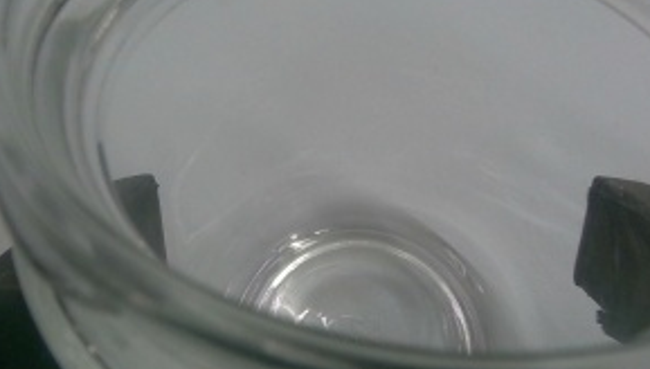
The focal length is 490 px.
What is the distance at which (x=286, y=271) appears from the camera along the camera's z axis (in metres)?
0.143

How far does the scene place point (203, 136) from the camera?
0.589ft

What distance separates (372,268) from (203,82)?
0.337 ft

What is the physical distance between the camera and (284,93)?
19.0 cm

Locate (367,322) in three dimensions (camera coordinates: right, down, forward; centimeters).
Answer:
(1.1, 3.6, 12.7)

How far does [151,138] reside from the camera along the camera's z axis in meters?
0.179

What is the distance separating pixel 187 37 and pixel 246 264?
0.107m

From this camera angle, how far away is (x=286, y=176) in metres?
0.171

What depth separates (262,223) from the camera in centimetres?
16.1

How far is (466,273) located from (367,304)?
0.111ft

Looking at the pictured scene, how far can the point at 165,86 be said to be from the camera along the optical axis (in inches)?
7.49

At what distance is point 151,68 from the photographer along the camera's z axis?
0.194 m

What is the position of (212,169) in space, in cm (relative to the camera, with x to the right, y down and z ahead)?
(-4.0, -0.5, 17.3)

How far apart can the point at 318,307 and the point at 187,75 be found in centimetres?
11.1

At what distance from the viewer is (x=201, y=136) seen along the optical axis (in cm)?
17.9

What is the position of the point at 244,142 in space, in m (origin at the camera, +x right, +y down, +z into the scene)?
(-0.030, -0.015, 0.178)
